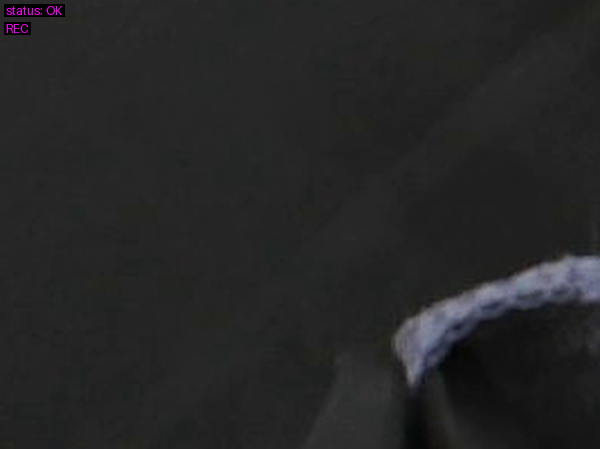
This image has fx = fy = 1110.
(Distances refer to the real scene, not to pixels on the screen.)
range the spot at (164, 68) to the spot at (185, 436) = 12.0 in
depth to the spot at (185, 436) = 27.1 in
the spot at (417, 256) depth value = 26.9 in
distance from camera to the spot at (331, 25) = 32.0 in
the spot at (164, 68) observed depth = 33.9 in
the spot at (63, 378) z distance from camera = 29.4 in
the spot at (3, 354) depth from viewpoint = 30.7 in
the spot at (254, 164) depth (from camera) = 30.5 in
